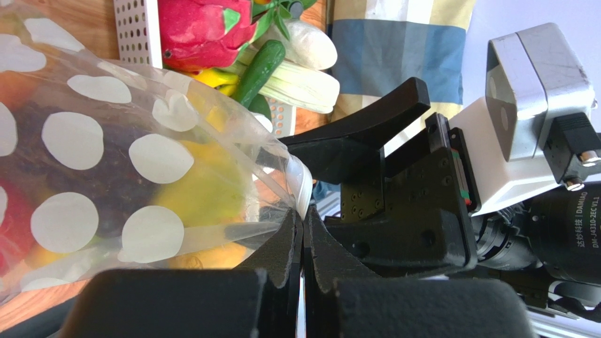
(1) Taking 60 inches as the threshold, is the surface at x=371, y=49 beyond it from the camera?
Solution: no
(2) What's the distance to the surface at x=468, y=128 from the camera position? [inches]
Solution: 6 inches
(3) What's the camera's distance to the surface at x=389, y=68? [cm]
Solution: 66 centimeters
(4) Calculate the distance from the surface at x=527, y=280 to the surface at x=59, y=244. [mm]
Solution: 277 millimeters
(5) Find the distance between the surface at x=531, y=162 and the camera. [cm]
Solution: 13 centimeters
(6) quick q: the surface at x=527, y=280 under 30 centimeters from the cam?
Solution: yes
